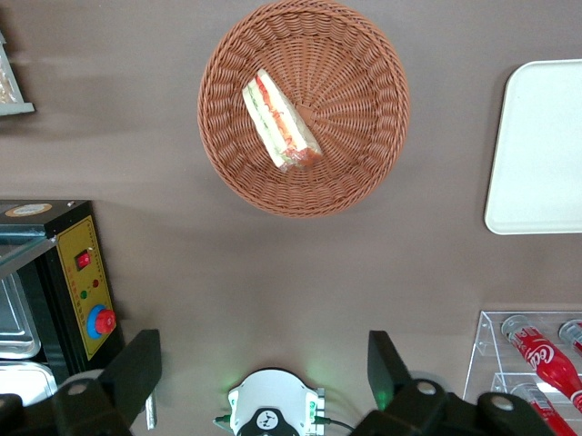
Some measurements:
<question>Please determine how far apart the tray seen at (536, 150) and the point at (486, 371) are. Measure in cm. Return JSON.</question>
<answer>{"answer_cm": 44.4}</answer>
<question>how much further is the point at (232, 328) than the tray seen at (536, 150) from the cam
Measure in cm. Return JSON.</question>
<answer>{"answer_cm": 15.0}</answer>
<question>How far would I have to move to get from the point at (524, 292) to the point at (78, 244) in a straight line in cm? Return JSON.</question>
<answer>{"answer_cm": 77.7}</answer>
